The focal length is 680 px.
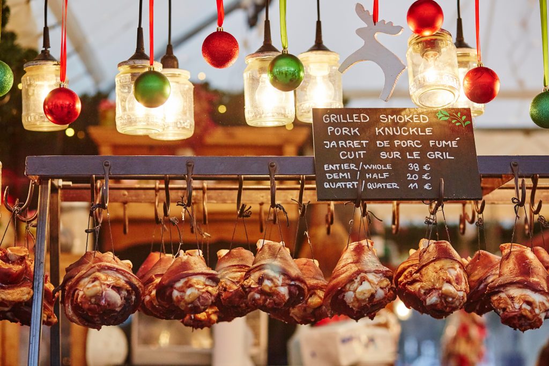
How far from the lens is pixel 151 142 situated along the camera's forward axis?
154 inches

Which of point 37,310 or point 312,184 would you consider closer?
point 37,310

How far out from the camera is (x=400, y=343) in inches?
253

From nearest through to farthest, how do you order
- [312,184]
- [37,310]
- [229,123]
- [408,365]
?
[37,310], [312,184], [229,123], [408,365]

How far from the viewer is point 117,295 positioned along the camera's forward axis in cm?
222

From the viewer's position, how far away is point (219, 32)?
2.51 m

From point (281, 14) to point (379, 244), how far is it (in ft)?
8.21

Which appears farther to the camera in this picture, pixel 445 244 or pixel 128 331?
pixel 128 331

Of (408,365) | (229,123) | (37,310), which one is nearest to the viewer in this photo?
(37,310)

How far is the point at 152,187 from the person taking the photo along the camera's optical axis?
2855mm

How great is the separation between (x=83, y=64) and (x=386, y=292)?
262 centimetres

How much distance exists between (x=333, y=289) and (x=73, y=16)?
2.52 m

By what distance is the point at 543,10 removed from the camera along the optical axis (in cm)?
266

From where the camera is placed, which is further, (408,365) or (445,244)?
(408,365)

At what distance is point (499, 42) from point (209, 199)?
8.06ft

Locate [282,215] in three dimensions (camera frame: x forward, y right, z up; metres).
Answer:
(3.86, 0.04, -0.18)

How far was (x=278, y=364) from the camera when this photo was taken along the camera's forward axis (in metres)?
4.24

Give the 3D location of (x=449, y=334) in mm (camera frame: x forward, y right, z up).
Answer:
(5836, 1487, -1289)

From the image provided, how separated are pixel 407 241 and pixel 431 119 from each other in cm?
235

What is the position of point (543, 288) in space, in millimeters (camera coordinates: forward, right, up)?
(2275, 895, -351)

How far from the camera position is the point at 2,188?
382 cm

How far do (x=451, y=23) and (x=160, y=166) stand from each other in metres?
2.65

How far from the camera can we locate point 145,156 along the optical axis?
2.29m
